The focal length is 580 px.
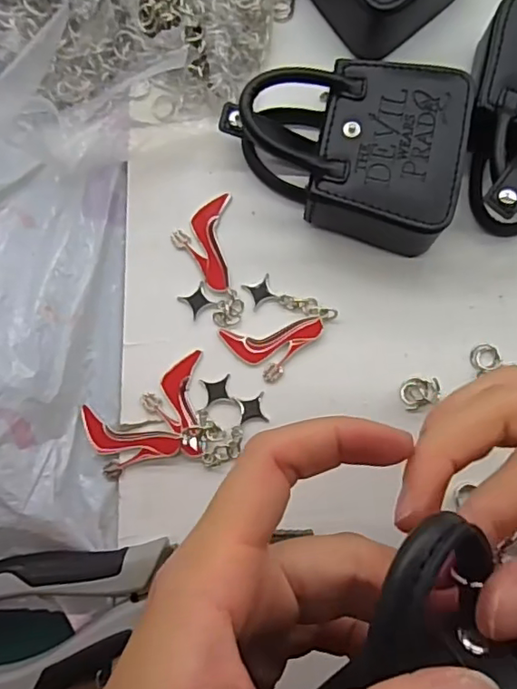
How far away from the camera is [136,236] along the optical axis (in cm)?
27.7

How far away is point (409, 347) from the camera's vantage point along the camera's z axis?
0.878ft

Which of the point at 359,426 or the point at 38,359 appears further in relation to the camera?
the point at 38,359

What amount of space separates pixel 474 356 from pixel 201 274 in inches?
5.26

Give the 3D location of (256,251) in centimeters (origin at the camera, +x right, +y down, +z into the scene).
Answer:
(-0.1, -4.4, 27.4)

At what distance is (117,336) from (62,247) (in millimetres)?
47

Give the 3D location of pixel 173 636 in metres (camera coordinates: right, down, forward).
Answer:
(-0.019, 0.067, 0.134)

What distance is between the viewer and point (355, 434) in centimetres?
16.3

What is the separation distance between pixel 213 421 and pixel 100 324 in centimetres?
6.8

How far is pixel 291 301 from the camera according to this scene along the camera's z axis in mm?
269

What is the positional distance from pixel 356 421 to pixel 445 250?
0.474 feet

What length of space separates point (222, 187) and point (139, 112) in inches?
2.13

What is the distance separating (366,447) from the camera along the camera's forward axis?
0.536ft

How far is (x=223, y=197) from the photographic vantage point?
278mm

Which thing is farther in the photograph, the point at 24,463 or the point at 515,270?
the point at 515,270

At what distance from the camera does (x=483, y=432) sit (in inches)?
6.46

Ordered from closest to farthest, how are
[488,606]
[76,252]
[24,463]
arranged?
[488,606]
[24,463]
[76,252]

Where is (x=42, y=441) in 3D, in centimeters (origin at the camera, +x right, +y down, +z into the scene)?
(-9.1, 4.1, 25.2)

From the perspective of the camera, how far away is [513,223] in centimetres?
27.1

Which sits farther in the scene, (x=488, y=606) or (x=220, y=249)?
(x=220, y=249)

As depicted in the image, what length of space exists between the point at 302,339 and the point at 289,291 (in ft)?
0.078

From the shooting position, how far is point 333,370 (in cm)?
26.4

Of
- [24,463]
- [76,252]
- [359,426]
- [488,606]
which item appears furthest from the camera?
[76,252]
